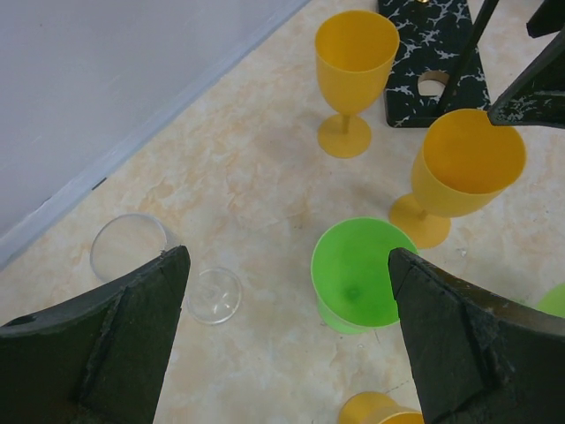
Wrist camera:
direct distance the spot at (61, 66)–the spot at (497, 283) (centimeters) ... 56.4
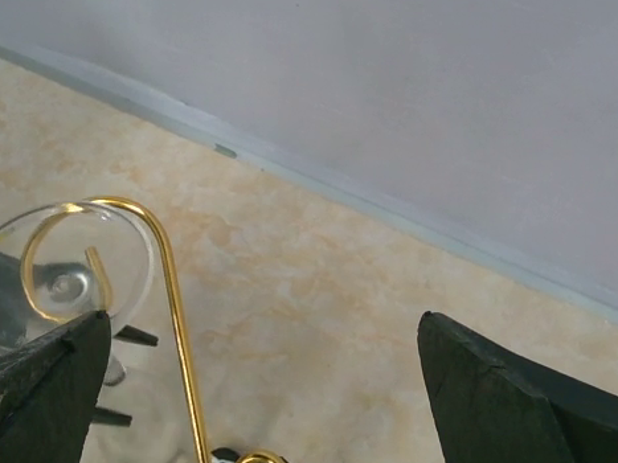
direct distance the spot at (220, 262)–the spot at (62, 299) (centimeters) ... 30.0
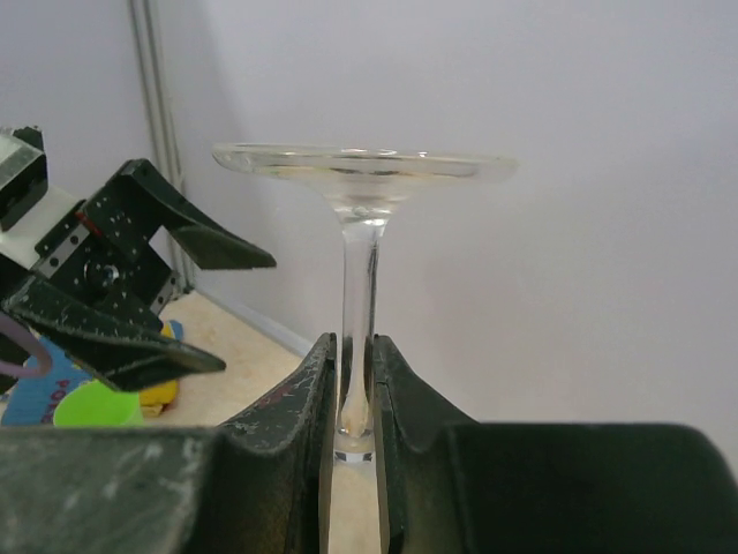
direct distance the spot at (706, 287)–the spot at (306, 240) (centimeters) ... 53.0
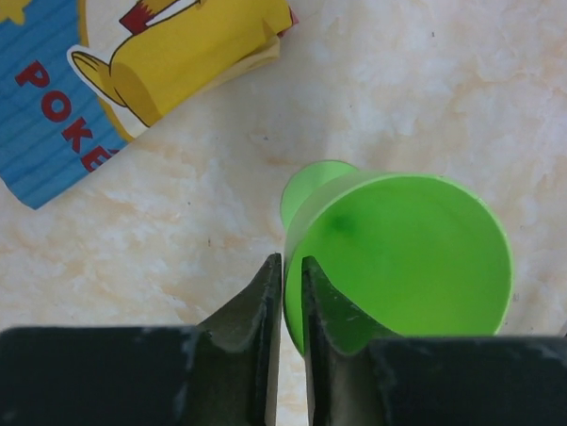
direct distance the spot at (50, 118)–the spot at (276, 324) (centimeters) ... 23.0
